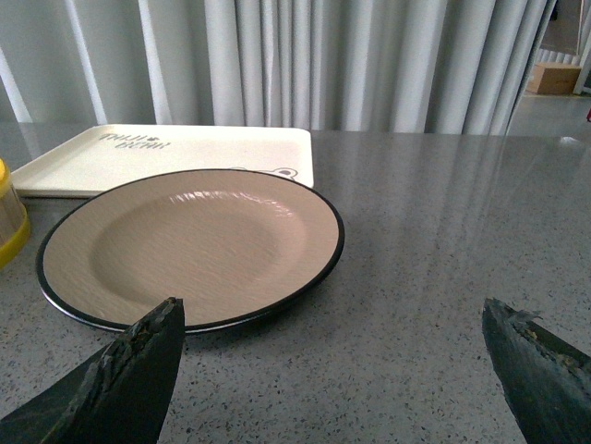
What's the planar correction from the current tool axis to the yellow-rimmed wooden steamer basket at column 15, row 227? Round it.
left: 27 centimetres, down: 10 centimetres
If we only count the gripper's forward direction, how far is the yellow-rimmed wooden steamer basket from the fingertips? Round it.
21 centimetres
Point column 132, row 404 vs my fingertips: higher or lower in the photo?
lower
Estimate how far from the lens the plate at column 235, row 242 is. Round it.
32 centimetres
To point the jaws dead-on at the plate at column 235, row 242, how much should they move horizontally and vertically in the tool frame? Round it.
left: 6 centimetres, down: 10 centimetres
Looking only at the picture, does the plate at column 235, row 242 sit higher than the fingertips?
yes
